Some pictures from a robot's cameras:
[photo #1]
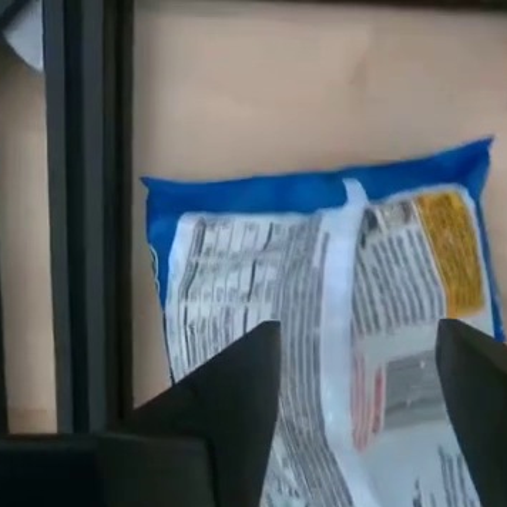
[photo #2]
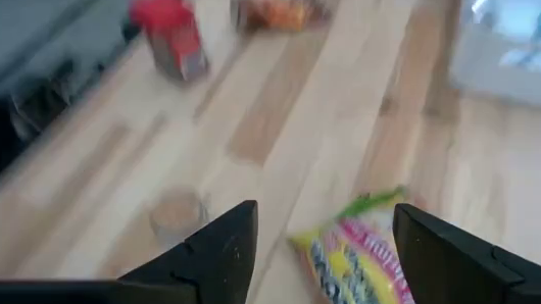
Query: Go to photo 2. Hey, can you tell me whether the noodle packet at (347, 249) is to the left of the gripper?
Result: No
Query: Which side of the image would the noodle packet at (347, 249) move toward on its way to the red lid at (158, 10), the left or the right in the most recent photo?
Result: Left
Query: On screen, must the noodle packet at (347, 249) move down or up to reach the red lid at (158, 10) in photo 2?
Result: Up
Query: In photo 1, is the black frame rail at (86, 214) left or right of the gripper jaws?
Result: Left
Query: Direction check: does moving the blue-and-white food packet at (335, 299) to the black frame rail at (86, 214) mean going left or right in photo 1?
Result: Left
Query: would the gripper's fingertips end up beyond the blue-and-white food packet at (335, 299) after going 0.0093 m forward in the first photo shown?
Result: No
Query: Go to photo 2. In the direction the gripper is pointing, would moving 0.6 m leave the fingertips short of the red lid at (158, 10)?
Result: No
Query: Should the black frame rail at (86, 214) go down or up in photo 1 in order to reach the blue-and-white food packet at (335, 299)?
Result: Down
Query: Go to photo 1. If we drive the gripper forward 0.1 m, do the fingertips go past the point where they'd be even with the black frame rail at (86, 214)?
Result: Yes
